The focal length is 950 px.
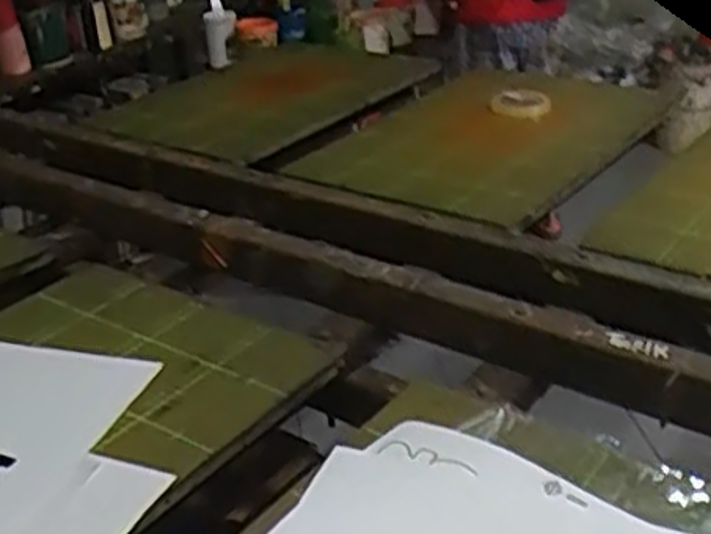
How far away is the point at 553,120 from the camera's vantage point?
1491mm

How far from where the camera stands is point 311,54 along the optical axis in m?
1.785

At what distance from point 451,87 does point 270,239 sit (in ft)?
2.038

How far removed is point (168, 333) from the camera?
3.390 ft

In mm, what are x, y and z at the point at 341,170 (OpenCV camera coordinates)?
(-19, -131, 1287)

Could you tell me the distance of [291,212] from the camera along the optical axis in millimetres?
1239

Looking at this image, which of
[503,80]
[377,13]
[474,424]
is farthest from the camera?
[377,13]

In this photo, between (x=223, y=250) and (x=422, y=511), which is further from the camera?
(x=223, y=250)

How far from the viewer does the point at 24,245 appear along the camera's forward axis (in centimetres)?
118.4

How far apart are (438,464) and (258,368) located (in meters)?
0.241

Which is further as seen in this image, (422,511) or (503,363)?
(503,363)

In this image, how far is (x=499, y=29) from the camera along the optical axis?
7.830 ft

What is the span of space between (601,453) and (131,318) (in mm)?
534

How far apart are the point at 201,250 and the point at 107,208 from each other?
0.146m

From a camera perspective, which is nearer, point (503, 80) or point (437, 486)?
point (437, 486)

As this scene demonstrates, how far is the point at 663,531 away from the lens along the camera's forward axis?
724 millimetres

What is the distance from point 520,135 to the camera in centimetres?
144.9

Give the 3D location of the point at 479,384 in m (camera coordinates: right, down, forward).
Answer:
(0.120, 0.113, 0.922)

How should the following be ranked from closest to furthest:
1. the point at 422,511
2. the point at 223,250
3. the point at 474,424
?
the point at 422,511
the point at 474,424
the point at 223,250

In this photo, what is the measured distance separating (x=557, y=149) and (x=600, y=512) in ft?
2.475

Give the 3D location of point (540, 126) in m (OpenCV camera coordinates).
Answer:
(0.286, -0.217, 1.472)

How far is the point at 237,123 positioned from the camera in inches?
60.95

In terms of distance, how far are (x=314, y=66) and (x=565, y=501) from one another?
1.162m
